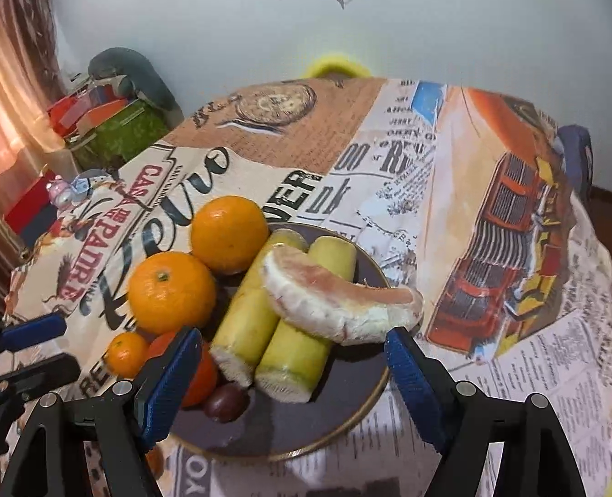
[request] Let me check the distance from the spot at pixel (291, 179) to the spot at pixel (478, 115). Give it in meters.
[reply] roughly 0.273 metres
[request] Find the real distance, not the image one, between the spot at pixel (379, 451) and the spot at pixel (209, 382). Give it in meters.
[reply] About 0.109 metres apart.
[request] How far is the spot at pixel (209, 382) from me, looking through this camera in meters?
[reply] I'd estimate 0.147 metres.
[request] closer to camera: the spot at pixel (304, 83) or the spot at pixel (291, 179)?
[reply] It's the spot at pixel (291, 179).
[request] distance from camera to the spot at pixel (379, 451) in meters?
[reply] Roughly 0.129 metres.
